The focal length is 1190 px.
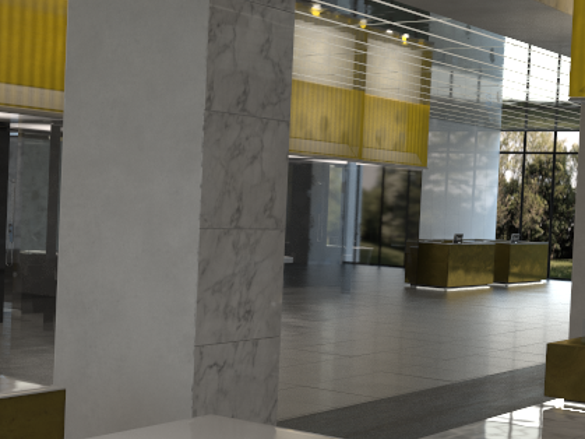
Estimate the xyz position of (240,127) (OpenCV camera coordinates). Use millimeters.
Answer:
(-470, -803, 10545)

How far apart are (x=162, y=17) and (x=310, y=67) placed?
1928 centimetres

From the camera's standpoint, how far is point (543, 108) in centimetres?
3913

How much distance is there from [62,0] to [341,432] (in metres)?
9.45

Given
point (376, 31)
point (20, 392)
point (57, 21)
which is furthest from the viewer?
point (376, 31)

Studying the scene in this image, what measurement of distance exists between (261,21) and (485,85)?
891 inches

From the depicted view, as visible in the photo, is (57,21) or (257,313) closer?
(257,313)

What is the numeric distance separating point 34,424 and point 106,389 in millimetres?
2090

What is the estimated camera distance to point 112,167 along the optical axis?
10.6m

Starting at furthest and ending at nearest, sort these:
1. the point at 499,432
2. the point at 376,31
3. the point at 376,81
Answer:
the point at 376,81, the point at 376,31, the point at 499,432

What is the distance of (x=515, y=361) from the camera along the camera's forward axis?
21.7m

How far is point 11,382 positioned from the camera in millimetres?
8849

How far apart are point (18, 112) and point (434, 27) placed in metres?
7.95

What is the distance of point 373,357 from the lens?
21.1 metres

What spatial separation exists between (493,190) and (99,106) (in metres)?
40.7

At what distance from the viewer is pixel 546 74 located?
1167 inches

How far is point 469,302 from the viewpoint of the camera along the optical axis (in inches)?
1374

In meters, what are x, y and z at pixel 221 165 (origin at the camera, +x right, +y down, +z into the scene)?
(-0.63, -0.46, 10.32)

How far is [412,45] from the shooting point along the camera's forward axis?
24.9 metres

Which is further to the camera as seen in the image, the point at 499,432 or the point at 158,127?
the point at 499,432

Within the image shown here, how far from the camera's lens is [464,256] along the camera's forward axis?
4083 cm

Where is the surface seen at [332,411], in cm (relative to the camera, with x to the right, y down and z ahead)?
(47, 243, 1529)

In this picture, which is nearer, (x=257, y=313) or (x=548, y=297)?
(x=257, y=313)
